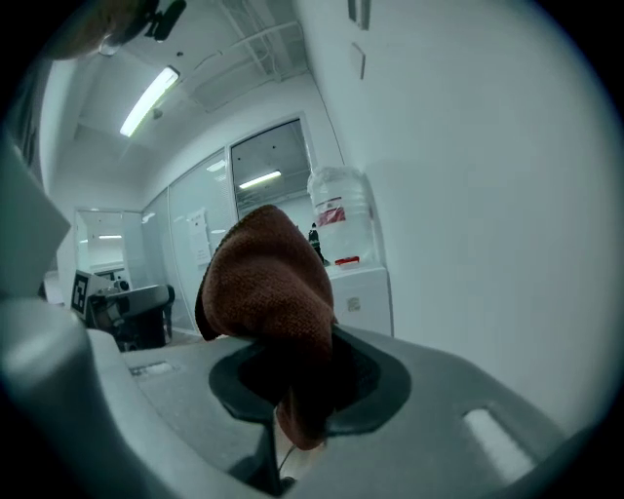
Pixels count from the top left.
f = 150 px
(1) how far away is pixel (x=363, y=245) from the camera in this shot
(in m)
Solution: 0.590 metres.
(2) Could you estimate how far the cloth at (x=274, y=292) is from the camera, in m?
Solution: 0.078 metres.
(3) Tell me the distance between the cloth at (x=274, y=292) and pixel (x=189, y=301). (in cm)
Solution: 251.1 centimetres.
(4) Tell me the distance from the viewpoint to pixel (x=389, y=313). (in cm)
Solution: 55.7 centimetres.
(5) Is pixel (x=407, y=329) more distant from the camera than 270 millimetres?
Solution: Yes.
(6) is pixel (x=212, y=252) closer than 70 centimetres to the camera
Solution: No.
